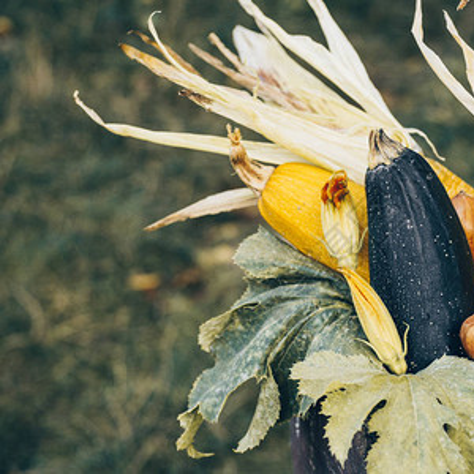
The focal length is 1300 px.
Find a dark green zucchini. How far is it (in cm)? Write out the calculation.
Position in the image: (417, 253)
Opposite edges: (379, 130), (443, 354)
Size in the image = √((443 − 379)² + (354 − 130)²) = 233 px
Physical size ≈ 20.6 cm
Distance = focal length × physical size ÷ size in the image = 1300 × 20.6 ÷ 233 = 114.9 cm
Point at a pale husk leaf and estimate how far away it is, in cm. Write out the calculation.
Position in the image: (193, 139)
Opposite edges: (75, 101), (304, 160)
Size in the image = √((304 − 75)² + (160 − 101)²) = 236 px
Physical size ≈ 23.5 cm
Distance = focal length × physical size ÷ size in the image = 1300 × 23.5 ÷ 236 = 129.4 cm
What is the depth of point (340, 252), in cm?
119.6
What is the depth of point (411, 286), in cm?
115.1
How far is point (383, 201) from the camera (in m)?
1.149
